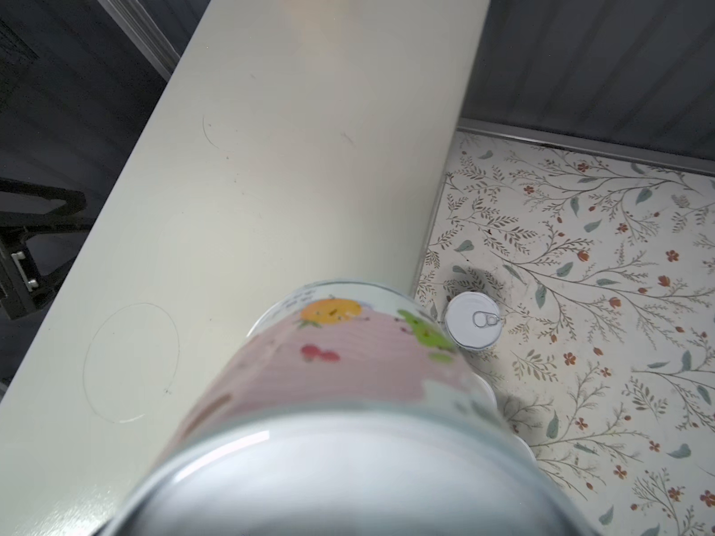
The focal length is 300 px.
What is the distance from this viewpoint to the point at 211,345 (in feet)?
0.531

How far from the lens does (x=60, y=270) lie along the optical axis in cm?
21.8

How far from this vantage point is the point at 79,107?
578 mm

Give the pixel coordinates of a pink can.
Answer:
[333,366]

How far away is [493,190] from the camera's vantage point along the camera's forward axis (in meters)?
0.529

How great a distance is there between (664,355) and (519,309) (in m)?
0.187

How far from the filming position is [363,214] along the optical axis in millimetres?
168

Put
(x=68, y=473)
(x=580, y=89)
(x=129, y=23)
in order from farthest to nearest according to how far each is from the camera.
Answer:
(x=129, y=23), (x=580, y=89), (x=68, y=473)

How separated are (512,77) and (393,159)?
0.453 m

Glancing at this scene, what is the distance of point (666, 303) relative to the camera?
45.0cm

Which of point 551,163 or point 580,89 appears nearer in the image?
point 580,89

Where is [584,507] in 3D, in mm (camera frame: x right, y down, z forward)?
(292, 288, 404)

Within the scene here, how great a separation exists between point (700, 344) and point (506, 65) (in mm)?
463

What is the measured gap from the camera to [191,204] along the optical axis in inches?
7.36

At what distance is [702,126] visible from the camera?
465 mm

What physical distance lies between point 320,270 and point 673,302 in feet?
1.817

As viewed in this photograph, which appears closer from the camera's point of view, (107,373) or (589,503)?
(107,373)

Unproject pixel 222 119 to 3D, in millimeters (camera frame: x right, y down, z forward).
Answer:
(-93, -95, 200)
